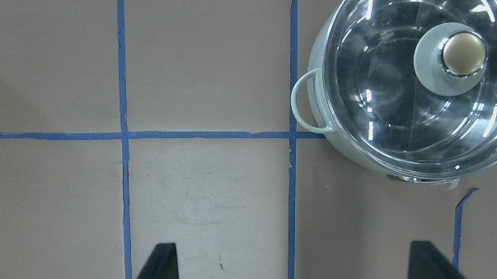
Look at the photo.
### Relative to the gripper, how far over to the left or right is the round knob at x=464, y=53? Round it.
Right by 6 in

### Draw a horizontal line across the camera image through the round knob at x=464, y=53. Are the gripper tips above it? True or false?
False

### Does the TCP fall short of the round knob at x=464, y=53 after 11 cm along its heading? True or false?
True

